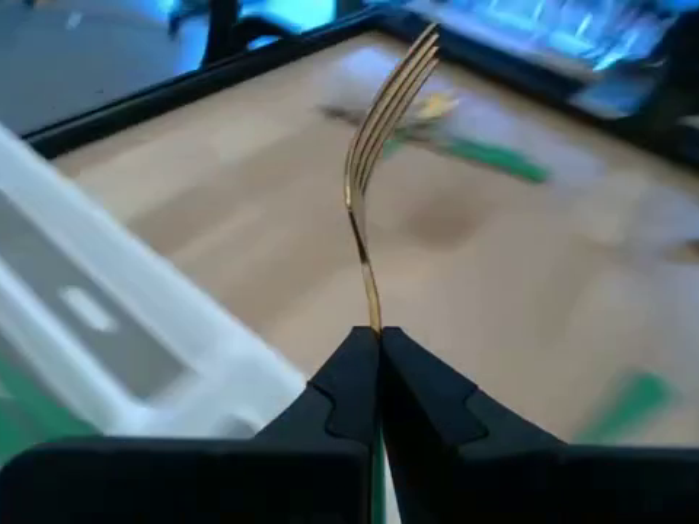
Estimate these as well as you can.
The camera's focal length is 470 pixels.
> In this picture, how far from the camera is point (335, 336)? Roughly is fine.
0.30 metres
> Checking: how far is point (372, 357) from my camera right now? Roughly is fine.
0.09 metres
> At what distance from the camera does point (522, 290) appear? Roughly is fine.
0.35 metres
> Is point (519, 111) nearer the camera than point (638, 220) is? Reply YES or NO.
NO
> What is the distance between the camera and point (143, 364)? Roughly is fine.
0.26 metres
> Determine whether point (192, 122) is positioned at a distance of less than 0.18 metres from the camera. Reply YES or NO.
NO
